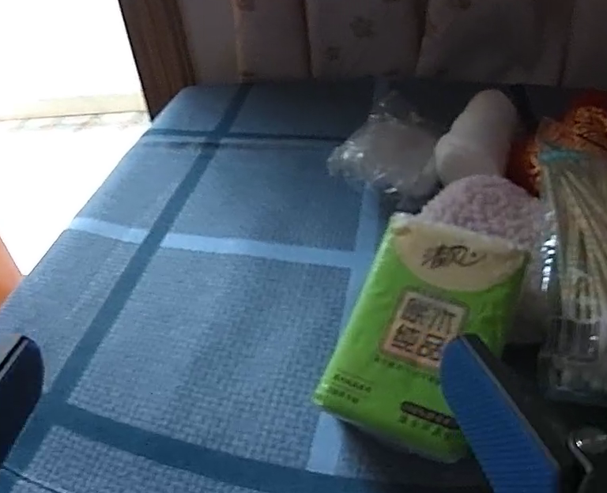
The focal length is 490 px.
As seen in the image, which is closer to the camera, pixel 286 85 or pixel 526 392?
pixel 526 392

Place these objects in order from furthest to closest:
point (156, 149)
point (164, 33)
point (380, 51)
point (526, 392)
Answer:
point (164, 33) > point (380, 51) > point (156, 149) > point (526, 392)

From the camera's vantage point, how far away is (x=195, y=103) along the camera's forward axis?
0.351 meters

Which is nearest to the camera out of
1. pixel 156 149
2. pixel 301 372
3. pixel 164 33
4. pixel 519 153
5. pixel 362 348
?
pixel 362 348

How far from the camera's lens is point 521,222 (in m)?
0.179

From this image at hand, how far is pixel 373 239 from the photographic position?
0.225 metres

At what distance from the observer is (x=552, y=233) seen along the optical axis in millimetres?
165

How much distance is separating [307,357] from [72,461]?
94mm

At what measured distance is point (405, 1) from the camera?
312 mm

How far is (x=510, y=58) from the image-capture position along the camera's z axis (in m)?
0.330

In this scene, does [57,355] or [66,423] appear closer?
[66,423]

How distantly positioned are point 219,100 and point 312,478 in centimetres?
28.8

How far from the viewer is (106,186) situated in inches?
10.96

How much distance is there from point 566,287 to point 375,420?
0.078 m

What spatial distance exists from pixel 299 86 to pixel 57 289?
23.4 centimetres

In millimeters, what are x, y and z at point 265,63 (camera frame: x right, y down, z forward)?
(-27, -143, 360)

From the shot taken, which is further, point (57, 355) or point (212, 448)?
point (57, 355)

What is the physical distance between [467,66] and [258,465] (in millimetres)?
316

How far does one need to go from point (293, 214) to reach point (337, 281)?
5.3cm

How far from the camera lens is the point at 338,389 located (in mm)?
140

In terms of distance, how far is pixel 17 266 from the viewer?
121.2cm

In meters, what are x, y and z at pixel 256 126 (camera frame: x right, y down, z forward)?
(-0.031, -0.080, 0.317)

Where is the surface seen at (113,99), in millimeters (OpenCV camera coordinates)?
(-784, -609, 1833)
